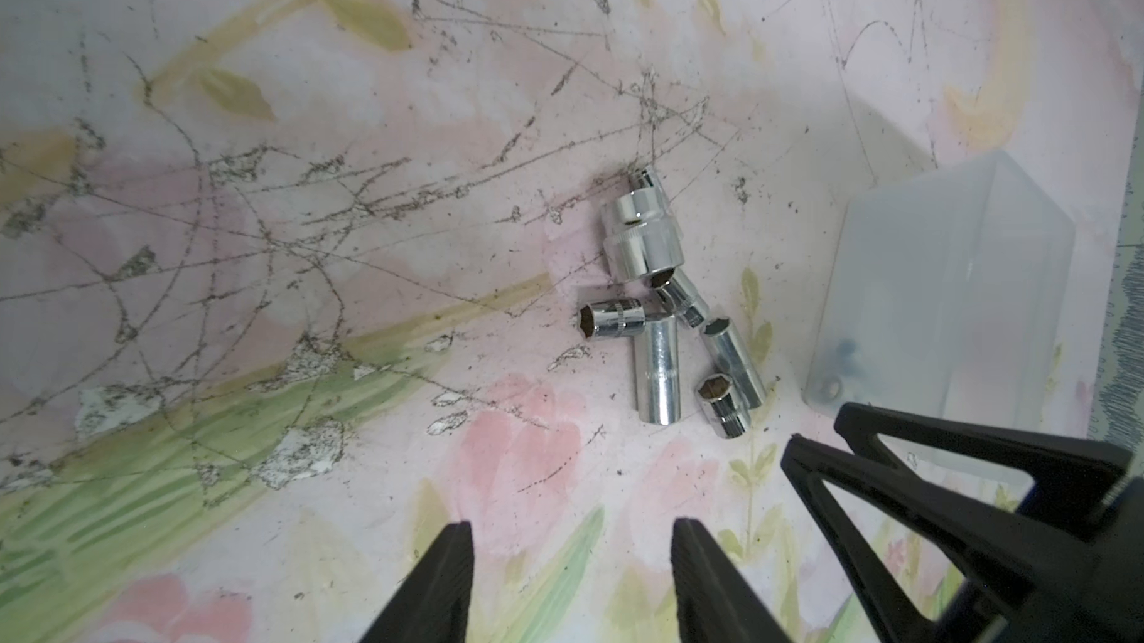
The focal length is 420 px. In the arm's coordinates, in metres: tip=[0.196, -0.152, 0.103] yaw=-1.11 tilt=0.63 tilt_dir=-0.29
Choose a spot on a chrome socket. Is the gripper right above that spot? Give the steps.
Chrome socket: at (724, 406)
Where the gripper would land: (477, 434)
Gap right in the picture ≈ 0.119 m
Gap up in the picture ≈ 0.000 m
Picture right, in the arm's axes = (cos(yaw), sin(yaw)) = (cos(-1.11), sin(-1.11)) = (0.445, -0.896)
Picture up, in the arm's axes = (-sin(yaw), cos(yaw)) = (0.896, 0.445)
Move = gap right · picture right + gap up · picture up = 0.119 · (0.445, -0.896) + 0.000 · (0.896, 0.445) = (0.053, -0.107) m
New position = tip + move = (0.196, -0.152) + (0.053, -0.107) = (0.249, -0.259) m
Distance to move = √(0.053² + (-0.107)²) = 0.119 m
Lined up (within 0.02 m)? 0.119 ≥ 0.02, so no
